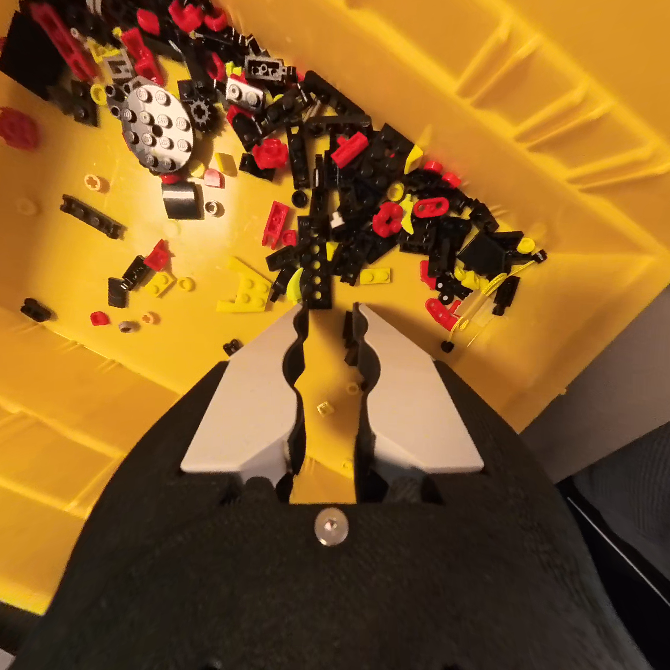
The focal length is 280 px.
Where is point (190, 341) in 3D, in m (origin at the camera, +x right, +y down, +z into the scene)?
(-0.086, 0.004, 0.167)

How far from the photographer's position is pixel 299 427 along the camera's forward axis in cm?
7.3

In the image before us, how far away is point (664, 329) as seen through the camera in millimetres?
163

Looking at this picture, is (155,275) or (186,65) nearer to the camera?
(186,65)

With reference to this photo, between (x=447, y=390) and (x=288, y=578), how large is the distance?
0.061 meters

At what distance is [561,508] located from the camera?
57mm

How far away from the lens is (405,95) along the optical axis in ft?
0.320

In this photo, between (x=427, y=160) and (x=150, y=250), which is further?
(x=150, y=250)

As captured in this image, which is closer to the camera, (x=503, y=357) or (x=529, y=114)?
(x=529, y=114)

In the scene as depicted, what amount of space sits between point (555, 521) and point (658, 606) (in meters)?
0.447

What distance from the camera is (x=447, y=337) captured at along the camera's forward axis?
164 mm

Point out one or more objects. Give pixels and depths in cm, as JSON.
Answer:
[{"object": "round grey studded plate", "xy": [158, 127], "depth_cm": 12.5}, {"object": "yellow bin", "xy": [471, 54], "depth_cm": 7.1}, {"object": "black gear", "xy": [203, 114], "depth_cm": 12.8}, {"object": "slim black plate", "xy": [92, 216], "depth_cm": 14.2}, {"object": "long black holed beam", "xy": [317, 268], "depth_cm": 14.9}, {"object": "small yellow two-stud plate", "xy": [375, 276], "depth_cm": 15.0}]

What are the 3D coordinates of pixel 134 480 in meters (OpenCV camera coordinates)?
(-0.043, 0.031, 0.061)

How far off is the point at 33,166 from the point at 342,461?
0.774ft

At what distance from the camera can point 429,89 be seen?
0.291ft

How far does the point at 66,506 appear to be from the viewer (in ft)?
0.369

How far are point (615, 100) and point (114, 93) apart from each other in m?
0.180

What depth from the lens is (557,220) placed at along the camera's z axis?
11.4cm
